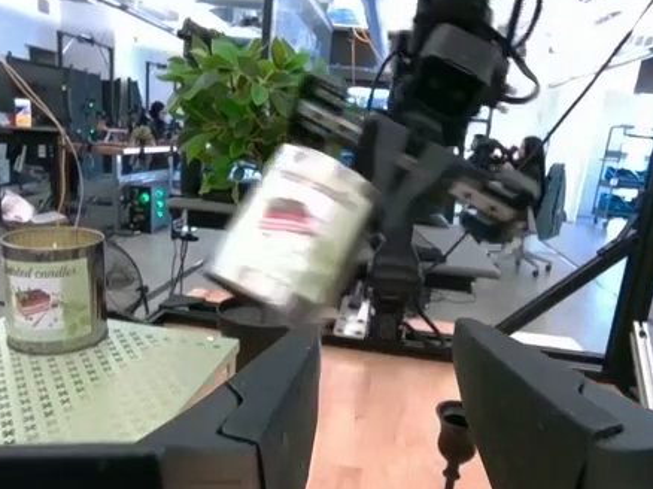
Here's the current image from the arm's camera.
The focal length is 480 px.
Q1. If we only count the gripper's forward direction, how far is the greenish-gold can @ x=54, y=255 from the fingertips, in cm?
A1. Approximately 25.3 cm.

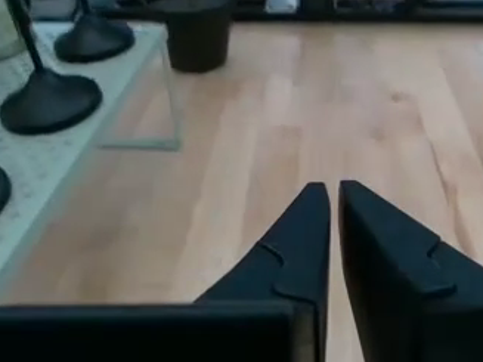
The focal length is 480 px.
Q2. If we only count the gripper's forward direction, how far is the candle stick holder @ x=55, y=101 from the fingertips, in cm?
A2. Approximately 21.4 cm.

